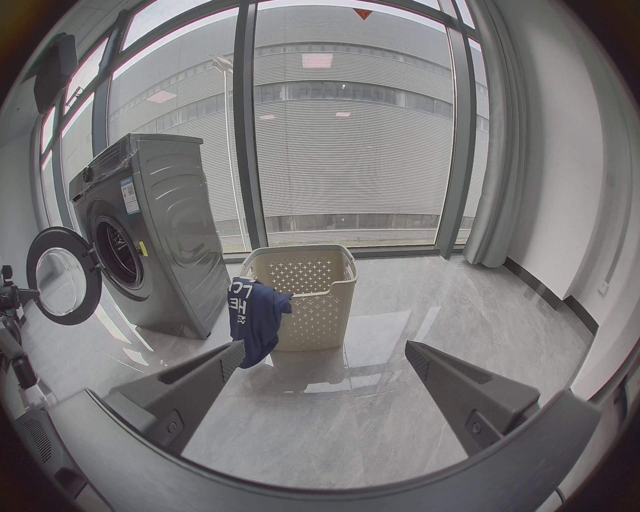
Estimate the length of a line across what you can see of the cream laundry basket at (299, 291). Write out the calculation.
Actual size ≈ 42.2 cm
Edges: (296, 246), (304, 351)
Size in pixels = √((304 − 296)² + (351 − 246)²) = 105 px
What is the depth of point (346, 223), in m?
1.291
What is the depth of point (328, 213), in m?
1.245
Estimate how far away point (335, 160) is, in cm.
106.5
